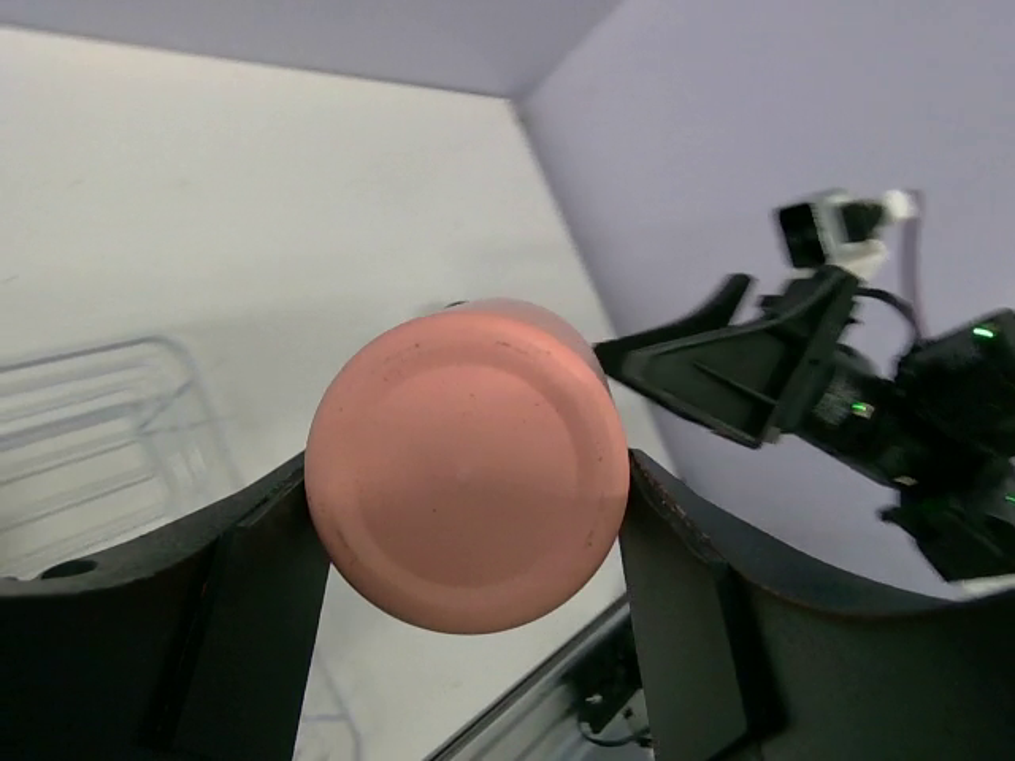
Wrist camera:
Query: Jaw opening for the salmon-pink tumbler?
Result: 5.9 cm.
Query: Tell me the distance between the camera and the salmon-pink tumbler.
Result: 10.9 cm.
